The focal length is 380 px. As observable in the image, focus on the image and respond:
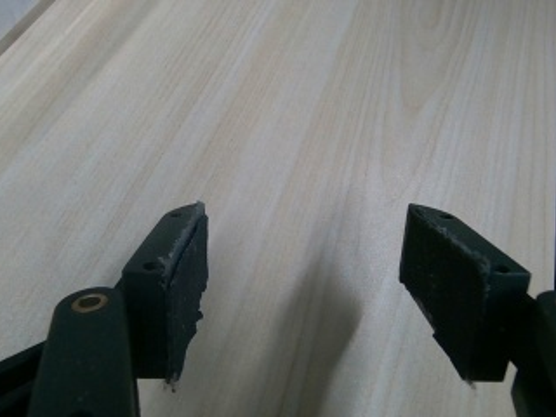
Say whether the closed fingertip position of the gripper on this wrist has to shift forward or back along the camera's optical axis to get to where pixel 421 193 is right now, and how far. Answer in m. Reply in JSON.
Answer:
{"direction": "forward", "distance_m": 0.029}

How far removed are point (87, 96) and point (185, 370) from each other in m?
0.10

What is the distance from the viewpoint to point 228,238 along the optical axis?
12.0 centimetres

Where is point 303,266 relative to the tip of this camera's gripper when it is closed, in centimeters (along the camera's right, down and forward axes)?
(0.0, 1.1, 0.9)

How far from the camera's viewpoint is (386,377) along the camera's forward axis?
0.377 ft

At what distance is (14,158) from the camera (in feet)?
0.38

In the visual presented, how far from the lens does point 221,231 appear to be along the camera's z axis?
0.396 feet

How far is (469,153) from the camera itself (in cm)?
15.5

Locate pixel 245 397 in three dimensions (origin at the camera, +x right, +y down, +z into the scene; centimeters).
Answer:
(-0.9, 5.3, 10.5)

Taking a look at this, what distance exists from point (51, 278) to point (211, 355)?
0.165ft

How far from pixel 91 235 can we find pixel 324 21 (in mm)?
129

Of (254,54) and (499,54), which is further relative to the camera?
(499,54)

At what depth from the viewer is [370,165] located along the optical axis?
0.467 feet

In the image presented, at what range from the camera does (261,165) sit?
13.2 centimetres

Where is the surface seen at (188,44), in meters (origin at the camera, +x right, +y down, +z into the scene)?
(-0.035, -0.063, 0.145)

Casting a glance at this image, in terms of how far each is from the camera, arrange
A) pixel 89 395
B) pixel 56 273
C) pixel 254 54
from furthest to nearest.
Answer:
1. pixel 254 54
2. pixel 56 273
3. pixel 89 395

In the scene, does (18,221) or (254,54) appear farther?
(254,54)

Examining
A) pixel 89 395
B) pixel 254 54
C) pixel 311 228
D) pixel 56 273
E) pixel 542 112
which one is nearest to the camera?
pixel 89 395

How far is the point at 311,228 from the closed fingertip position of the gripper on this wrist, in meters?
0.01

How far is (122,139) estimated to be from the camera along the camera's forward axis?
4.91 inches

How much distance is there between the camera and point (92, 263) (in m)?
0.11

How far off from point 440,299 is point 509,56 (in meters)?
0.16

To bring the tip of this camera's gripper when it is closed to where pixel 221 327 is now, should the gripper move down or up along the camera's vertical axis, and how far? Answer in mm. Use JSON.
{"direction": "down", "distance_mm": 27}

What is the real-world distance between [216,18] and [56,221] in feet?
0.33

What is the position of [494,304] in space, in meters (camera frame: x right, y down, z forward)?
(0.039, 0.018, 0.069)

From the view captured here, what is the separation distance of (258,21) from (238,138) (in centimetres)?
5.7

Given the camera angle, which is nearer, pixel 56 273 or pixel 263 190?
pixel 56 273
